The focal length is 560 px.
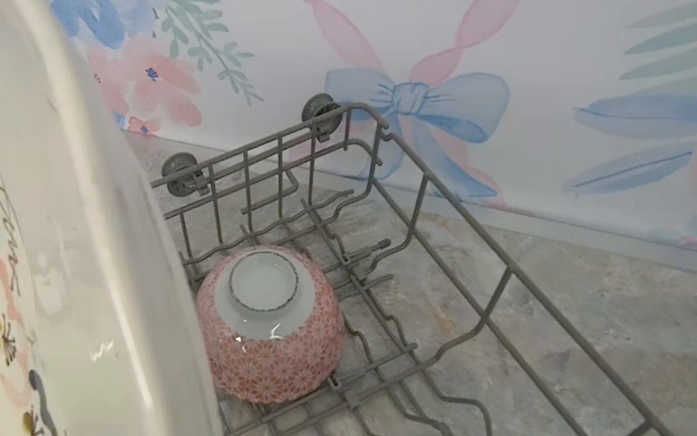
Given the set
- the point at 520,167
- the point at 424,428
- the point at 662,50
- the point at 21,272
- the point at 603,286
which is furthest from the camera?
the point at 520,167

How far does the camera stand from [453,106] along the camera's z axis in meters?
0.487

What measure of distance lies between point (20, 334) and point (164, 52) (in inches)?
15.45

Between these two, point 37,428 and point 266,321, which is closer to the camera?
point 37,428

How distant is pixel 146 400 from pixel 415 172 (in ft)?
1.587

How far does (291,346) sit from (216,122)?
0.263 metres

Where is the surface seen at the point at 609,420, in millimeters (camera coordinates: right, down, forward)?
(166, 128, 414)

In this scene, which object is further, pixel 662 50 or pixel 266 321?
pixel 662 50

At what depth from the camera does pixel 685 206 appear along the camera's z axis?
0.512 meters

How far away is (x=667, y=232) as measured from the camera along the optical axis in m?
0.532

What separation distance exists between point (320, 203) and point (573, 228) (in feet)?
0.688

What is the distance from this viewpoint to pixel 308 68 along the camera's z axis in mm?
489

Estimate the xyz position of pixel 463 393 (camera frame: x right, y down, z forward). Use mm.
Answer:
(75, 116, 413)

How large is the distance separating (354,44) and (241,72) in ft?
0.343

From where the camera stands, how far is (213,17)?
0.471m

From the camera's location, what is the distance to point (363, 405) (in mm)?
398

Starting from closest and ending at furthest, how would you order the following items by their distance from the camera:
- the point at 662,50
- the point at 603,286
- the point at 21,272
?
the point at 21,272 → the point at 662,50 → the point at 603,286

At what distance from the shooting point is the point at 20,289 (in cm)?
15.3

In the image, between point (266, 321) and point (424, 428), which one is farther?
point (424, 428)

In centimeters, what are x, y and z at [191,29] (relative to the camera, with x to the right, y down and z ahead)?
(-14.0, -15.3, 48.1)

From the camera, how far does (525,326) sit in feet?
1.487

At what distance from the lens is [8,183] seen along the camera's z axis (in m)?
0.142

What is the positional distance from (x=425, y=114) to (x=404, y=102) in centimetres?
2.0
